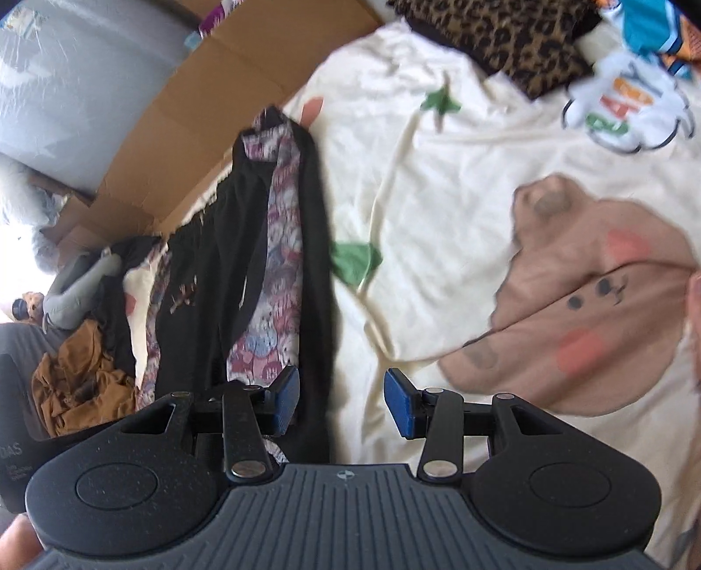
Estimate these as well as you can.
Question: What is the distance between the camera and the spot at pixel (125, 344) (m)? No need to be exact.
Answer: 0.57

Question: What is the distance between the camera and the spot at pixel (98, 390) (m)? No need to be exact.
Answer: 0.52

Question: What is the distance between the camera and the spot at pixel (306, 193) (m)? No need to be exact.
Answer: 0.38

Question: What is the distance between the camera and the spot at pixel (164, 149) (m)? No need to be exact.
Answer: 0.60

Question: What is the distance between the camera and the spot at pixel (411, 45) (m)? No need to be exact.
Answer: 0.36

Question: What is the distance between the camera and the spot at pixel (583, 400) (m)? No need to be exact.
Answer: 0.17

